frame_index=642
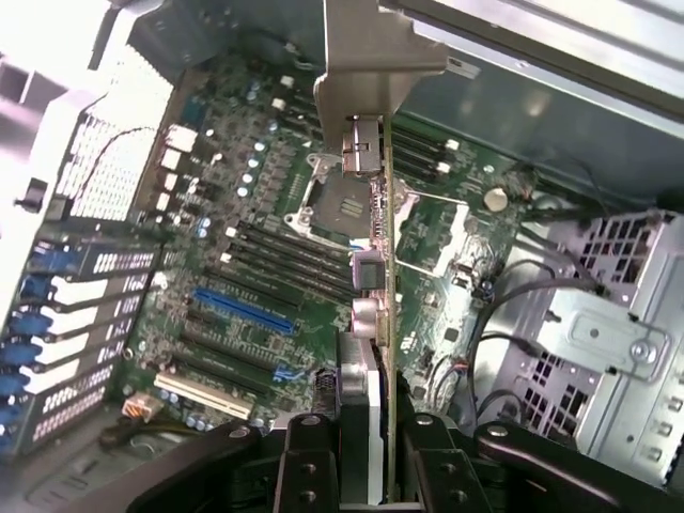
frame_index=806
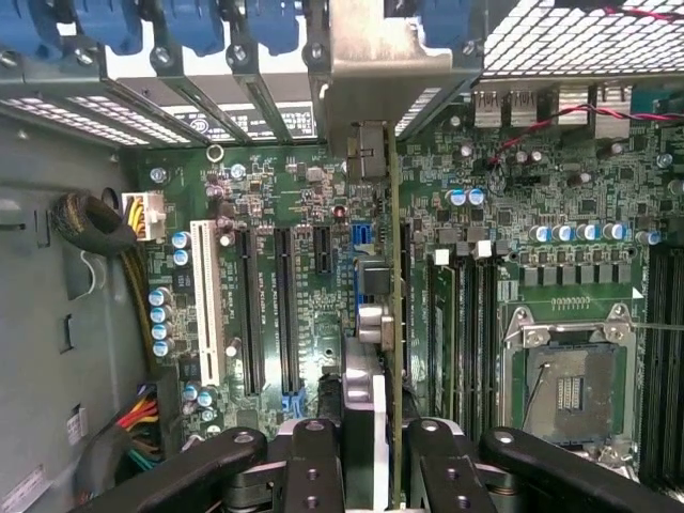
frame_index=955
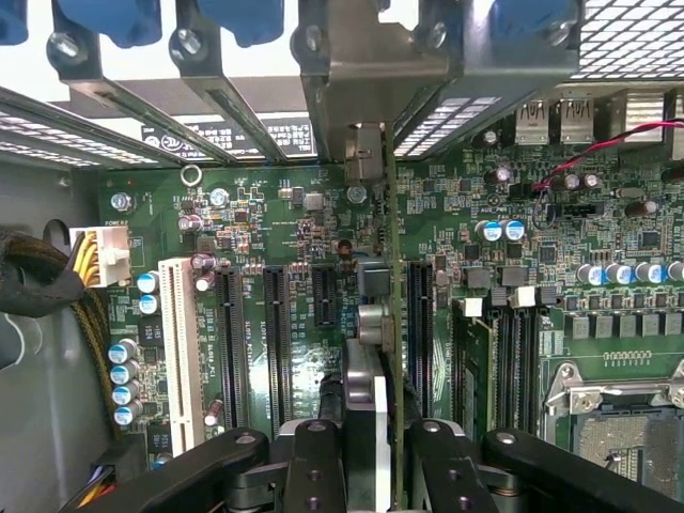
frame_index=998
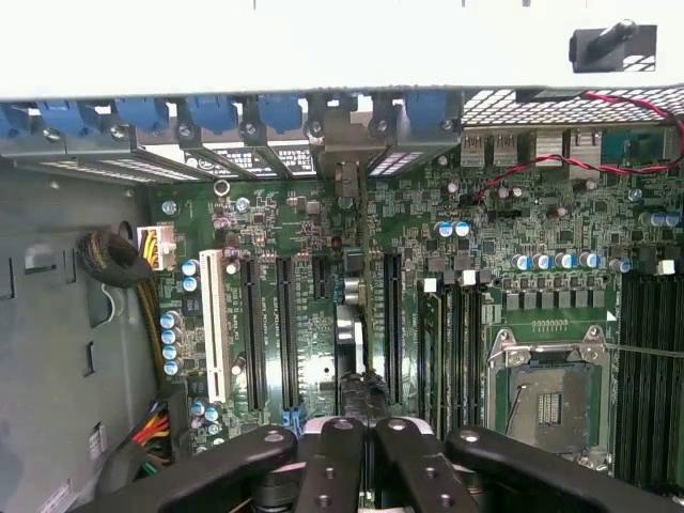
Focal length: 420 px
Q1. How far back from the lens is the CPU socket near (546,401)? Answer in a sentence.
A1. It's about 254 millimetres away.

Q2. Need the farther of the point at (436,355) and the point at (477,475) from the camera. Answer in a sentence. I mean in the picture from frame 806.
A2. It's the point at (436,355).

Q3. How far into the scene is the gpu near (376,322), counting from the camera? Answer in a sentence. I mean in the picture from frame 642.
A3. It's 132 millimetres away.

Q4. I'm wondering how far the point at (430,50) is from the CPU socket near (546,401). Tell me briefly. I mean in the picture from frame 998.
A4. Somewhere around 236 millimetres.

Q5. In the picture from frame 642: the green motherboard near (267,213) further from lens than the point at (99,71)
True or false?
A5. true

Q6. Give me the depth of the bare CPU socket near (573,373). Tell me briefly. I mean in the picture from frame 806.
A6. Depth: 234 millimetres.

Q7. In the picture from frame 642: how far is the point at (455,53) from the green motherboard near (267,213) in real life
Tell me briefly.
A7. About 199 millimetres apart.

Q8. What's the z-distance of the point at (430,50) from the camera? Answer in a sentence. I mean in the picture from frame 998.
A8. It's 89 millimetres away.

